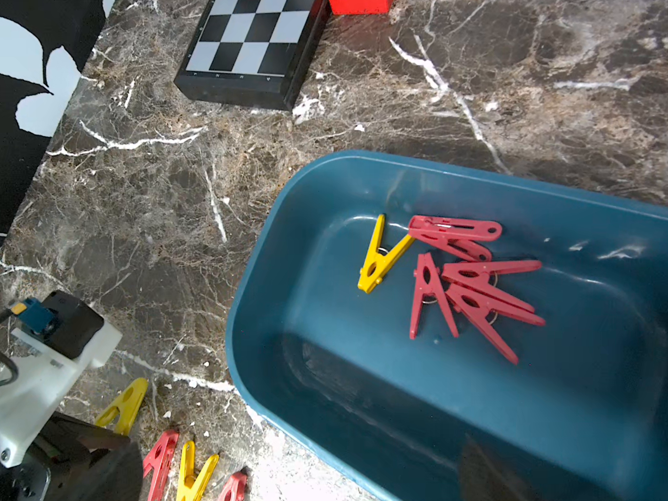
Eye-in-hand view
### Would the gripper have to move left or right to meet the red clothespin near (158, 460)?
Left.

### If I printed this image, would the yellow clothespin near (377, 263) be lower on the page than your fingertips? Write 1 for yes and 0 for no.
0.

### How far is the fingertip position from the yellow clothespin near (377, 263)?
Around 163 mm.

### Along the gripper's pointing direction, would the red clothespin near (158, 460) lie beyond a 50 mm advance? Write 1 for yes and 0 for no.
1

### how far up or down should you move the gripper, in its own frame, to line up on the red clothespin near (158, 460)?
162 mm down.

